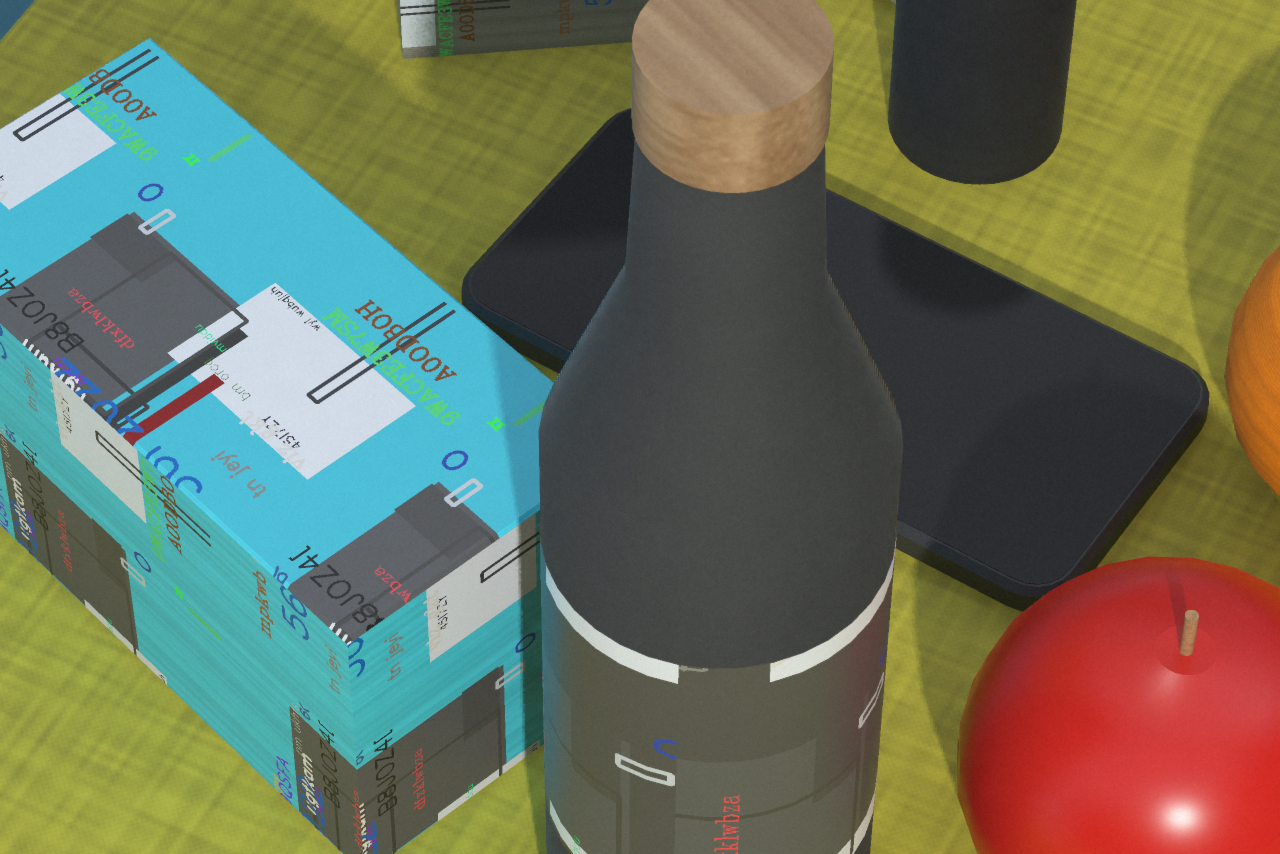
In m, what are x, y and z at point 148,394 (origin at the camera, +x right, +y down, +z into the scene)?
(-0.091, -0.006, 0.822)

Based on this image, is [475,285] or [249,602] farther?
[475,285]

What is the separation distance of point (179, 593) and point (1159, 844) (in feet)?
0.626

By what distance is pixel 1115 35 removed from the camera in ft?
3.234

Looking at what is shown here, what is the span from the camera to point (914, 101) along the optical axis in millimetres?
947

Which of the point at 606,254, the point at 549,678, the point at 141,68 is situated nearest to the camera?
the point at 549,678

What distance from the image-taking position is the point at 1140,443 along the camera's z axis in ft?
2.956

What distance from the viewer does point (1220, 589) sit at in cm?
80.2

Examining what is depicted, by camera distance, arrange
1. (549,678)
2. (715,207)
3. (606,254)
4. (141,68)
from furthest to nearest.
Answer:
(606,254), (141,68), (549,678), (715,207)

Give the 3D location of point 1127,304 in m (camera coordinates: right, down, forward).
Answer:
(0.102, -0.026, 0.936)

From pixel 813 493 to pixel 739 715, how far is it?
0.050 metres

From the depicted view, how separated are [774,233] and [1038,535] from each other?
0.738 ft

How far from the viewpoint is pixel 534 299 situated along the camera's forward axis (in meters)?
0.925

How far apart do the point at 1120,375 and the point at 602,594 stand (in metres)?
0.215

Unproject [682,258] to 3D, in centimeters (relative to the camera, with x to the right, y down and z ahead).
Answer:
(0.6, -2.6, 67.9)

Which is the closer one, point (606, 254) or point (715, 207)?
point (715, 207)

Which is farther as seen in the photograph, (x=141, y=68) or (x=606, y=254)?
(x=606, y=254)

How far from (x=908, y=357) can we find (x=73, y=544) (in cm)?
17.6

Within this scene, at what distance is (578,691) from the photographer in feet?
2.480

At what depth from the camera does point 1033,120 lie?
0.946 metres

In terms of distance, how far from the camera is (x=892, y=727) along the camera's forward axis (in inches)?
34.09

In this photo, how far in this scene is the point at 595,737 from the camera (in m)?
0.761

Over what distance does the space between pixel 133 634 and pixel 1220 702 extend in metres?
0.218
